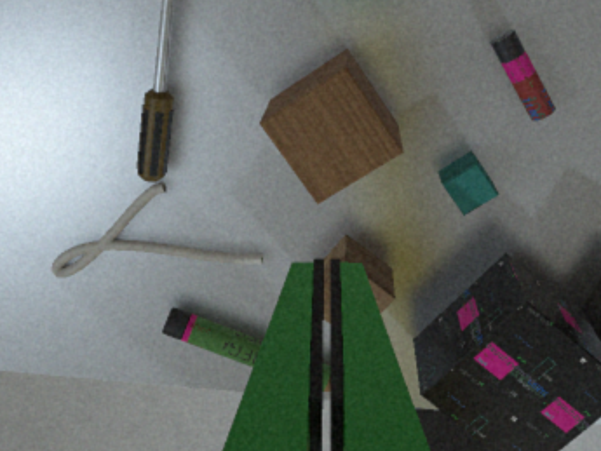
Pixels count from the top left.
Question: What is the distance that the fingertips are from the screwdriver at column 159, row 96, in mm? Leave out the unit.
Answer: 300

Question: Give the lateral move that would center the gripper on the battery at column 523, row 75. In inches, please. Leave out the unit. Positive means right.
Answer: 4.1

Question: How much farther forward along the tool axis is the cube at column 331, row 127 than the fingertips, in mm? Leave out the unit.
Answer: 237

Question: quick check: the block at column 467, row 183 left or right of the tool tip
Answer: right

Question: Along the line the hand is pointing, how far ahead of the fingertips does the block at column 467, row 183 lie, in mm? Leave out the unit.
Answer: 260

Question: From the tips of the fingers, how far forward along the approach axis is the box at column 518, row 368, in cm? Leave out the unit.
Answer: 21.6

